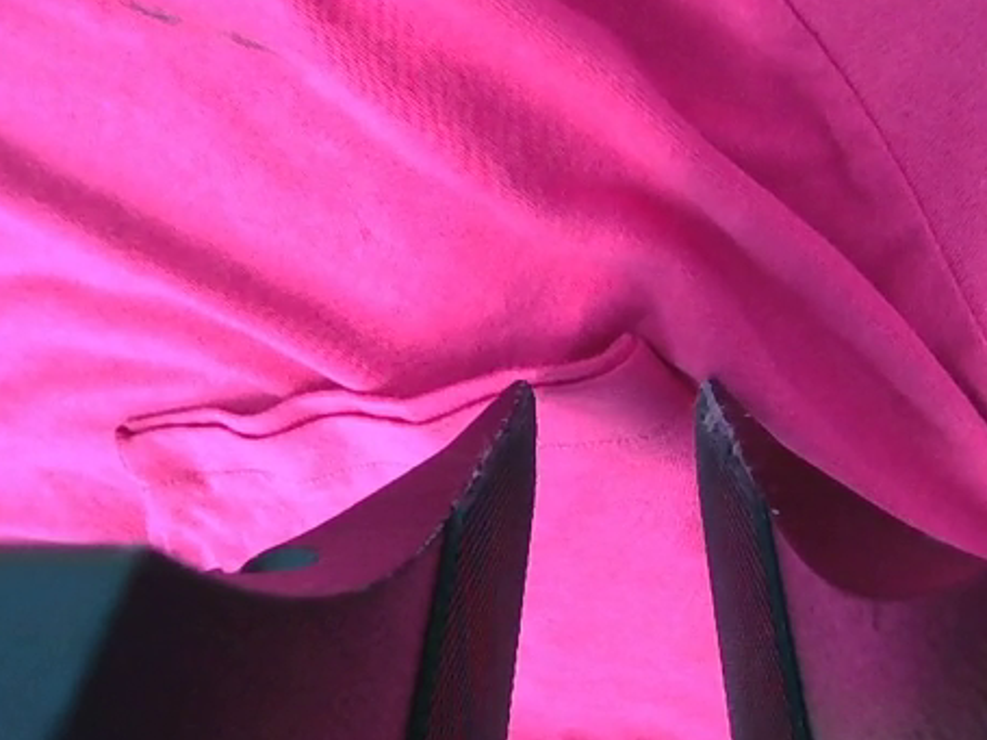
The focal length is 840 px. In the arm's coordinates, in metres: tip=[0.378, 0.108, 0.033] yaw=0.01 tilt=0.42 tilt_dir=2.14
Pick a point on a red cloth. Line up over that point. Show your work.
Red cloth: at (888, 103)
Spot straight below the gripper: (628, 371)
Error right in the image ≈ 0.040 m
Error up in the image ≈ 0.054 m
Image right, in the arm's axes = (cos(yaw), sin(yaw)) = (cos(0.01), sin(0.01)) = (1.000, 0.010)
Image up, in the arm's axes = (-sin(yaw), cos(yaw)) = (-0.010, 1.000)
Move = error right * image right + error up * image up = 0.040 * (1.000, 0.010) + 0.054 * (-0.010, 1.000) = (0.039, 0.054) m
Goal = tip + move = (0.378, 0.108) + (0.039, 0.054) = (0.417, 0.162) m
Distance to move = sqrt(0.039^2 + 0.054^2) = 0.067 m
Lined up to begin with (within 0.02 m)? 0.067 >= 0.02, so no
